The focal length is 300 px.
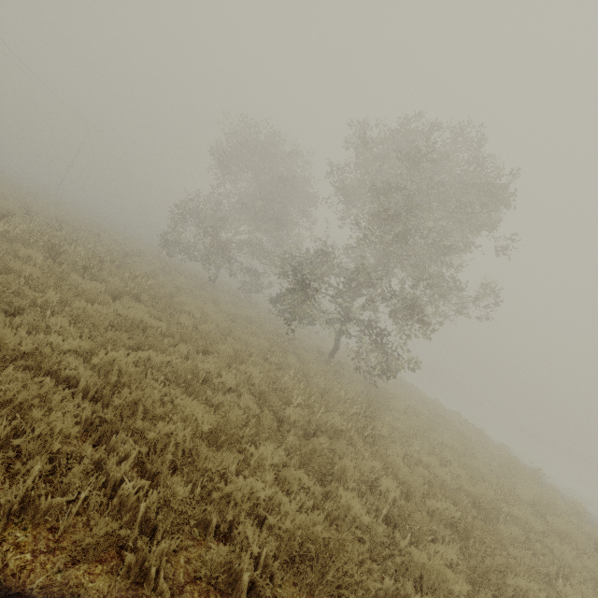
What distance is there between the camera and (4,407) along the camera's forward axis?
3.26 m

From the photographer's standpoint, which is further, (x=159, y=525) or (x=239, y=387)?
(x=239, y=387)

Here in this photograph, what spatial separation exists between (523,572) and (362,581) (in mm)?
3818

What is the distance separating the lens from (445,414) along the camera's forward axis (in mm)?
19141

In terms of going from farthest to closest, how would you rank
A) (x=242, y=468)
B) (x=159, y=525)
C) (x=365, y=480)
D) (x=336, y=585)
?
(x=365, y=480) → (x=242, y=468) → (x=336, y=585) → (x=159, y=525)

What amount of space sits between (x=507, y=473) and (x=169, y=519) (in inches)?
552

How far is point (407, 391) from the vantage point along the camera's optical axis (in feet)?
72.6

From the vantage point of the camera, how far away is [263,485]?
3.70m

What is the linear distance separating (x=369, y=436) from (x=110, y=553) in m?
6.31

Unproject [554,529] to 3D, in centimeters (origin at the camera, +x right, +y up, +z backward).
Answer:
(692, -623, -809)

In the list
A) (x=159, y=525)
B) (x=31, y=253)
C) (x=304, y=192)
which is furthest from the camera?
(x=304, y=192)

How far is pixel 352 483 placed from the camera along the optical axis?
5031 millimetres

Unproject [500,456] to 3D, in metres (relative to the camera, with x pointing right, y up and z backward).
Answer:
(9.90, -7.74, -14.70)

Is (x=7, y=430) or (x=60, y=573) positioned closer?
(x=60, y=573)

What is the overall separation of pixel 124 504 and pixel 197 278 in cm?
2243

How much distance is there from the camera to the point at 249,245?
2317 cm

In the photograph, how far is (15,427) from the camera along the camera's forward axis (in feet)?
10.3

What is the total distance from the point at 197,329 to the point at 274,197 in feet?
47.5

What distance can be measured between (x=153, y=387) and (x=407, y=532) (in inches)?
189

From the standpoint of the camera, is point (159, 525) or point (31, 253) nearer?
point (159, 525)

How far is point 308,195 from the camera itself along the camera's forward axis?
1048 inches

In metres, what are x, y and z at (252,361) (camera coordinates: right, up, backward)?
(-1.38, -1.85, -8.89)

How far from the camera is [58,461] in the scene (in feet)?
10.3
